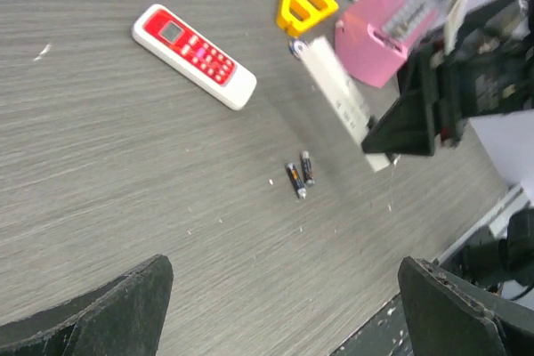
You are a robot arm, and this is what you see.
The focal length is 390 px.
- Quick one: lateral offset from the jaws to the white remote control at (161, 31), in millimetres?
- 138 millimetres left
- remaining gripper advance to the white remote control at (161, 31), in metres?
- 0.317 metres
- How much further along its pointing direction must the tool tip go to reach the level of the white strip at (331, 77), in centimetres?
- 29.2 centimetres
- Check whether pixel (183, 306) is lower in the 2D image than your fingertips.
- yes
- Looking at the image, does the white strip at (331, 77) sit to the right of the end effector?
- yes
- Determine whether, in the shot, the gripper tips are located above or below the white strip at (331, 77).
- below
